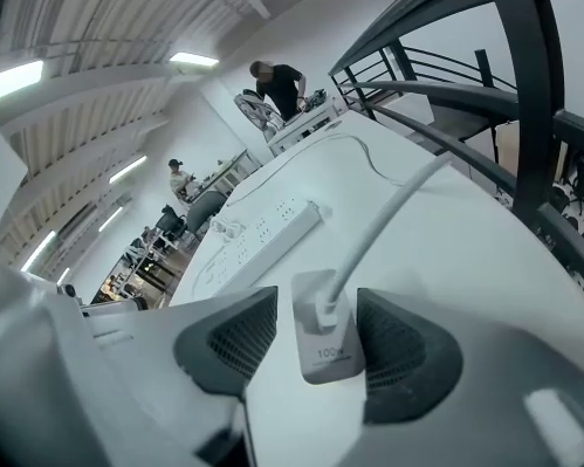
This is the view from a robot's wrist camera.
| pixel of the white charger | 324,343 |
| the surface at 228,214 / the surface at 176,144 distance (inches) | 185.5 |
